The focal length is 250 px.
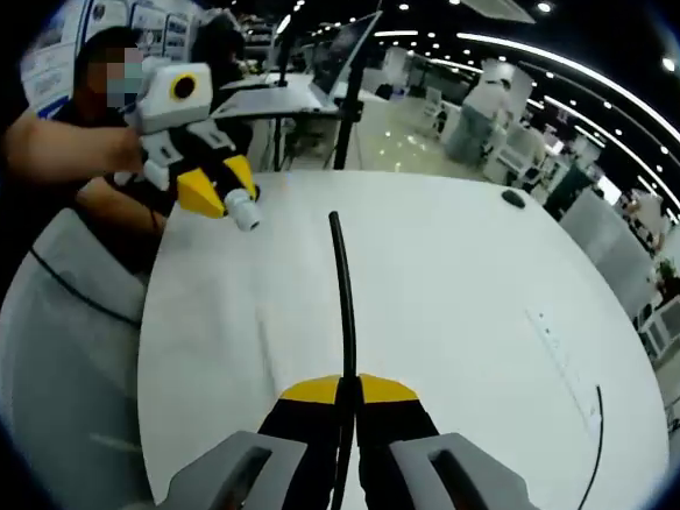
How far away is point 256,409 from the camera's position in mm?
202

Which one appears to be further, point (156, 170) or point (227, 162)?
point (227, 162)

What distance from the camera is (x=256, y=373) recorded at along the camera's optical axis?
23.1cm

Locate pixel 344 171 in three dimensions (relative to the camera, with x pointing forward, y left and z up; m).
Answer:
(0.624, -0.011, 0.219)

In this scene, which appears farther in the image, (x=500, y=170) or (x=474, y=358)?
(x=500, y=170)

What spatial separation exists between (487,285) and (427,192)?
1.058 feet

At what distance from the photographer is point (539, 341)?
0.986 ft

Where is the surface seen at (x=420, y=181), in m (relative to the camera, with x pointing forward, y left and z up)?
(0.669, -0.235, 0.215)

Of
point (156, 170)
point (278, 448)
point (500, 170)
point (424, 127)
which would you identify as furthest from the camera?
point (424, 127)

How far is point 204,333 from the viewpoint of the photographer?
25.1 cm

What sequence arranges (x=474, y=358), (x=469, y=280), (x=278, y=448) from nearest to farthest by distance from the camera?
(x=278, y=448) → (x=474, y=358) → (x=469, y=280)

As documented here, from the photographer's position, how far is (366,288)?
13.56 inches

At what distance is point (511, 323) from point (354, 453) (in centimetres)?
31.8

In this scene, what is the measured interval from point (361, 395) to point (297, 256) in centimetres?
29.7

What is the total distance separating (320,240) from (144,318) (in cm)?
29.6

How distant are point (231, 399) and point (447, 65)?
6179 mm

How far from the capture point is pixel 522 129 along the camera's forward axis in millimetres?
2395

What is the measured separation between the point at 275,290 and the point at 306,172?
36.8 centimetres

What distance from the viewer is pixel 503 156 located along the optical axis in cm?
273.8

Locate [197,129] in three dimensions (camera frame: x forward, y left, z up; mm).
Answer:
(194, 142, 126)

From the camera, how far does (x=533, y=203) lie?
2.707ft

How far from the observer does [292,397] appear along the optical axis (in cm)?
8.0

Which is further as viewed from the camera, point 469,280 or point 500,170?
point 500,170
